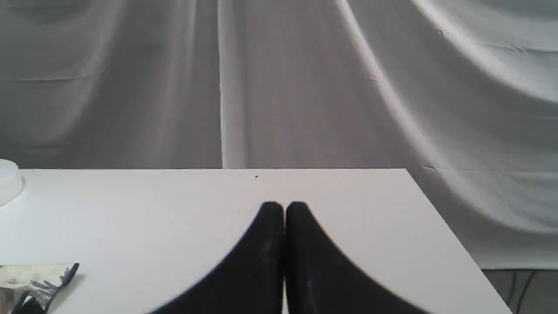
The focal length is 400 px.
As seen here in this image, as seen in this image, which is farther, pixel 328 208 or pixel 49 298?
pixel 328 208

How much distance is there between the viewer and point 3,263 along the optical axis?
47.2 cm

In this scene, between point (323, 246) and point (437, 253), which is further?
point (437, 253)

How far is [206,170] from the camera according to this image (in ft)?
2.33

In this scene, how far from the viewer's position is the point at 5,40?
1.45m

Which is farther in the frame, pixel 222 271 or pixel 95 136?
pixel 95 136

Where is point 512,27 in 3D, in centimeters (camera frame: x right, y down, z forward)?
(80.3, -38.0, 139.7)

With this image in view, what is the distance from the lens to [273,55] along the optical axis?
4.516 feet

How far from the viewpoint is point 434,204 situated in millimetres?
1548

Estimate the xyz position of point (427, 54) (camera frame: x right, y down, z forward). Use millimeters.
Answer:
(511, -288, 1406)

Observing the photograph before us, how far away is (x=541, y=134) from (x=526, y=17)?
445 mm

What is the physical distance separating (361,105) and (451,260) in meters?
1.00

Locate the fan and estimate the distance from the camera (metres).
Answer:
(39, 278), 0.428 metres

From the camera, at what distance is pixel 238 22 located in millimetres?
1338

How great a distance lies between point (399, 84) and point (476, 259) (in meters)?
0.81

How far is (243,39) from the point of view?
135.9 centimetres

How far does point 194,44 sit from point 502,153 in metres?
1.22

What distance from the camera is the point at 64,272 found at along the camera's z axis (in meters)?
0.44
